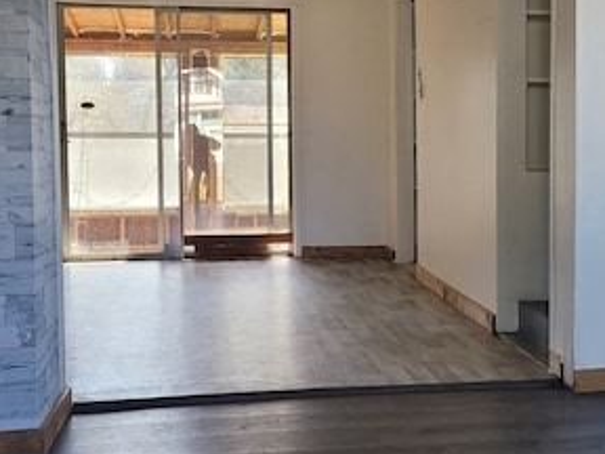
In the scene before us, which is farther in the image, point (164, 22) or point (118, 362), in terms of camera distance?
point (164, 22)

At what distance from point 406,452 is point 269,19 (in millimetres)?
5790

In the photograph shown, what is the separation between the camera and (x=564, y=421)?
3.14 m

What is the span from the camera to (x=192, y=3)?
7726 mm

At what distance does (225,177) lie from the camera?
8.05 m

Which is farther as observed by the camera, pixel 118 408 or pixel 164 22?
pixel 164 22

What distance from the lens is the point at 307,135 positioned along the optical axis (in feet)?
25.8

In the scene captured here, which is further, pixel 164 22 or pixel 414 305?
pixel 164 22

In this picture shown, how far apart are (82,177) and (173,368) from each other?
14.3ft

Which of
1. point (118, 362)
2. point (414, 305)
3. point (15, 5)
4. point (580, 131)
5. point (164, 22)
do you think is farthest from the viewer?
point (164, 22)

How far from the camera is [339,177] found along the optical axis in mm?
7895

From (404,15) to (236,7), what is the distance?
1.59m

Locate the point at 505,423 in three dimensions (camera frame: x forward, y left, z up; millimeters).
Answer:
(3142, -760, -735)

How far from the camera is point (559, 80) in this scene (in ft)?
11.5

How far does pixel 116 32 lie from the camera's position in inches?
309

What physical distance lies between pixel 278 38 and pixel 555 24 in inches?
186

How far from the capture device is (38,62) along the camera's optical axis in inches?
118

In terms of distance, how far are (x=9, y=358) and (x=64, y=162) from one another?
513 cm

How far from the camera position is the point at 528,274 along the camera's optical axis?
460 centimetres

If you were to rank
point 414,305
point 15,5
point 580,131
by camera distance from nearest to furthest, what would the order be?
point 15,5 < point 580,131 < point 414,305

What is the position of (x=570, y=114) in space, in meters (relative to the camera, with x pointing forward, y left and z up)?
(3.44, -1.12, 0.47)

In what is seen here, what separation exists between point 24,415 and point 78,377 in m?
0.87

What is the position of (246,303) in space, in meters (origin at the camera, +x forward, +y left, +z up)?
(5.54, 0.35, -0.49)
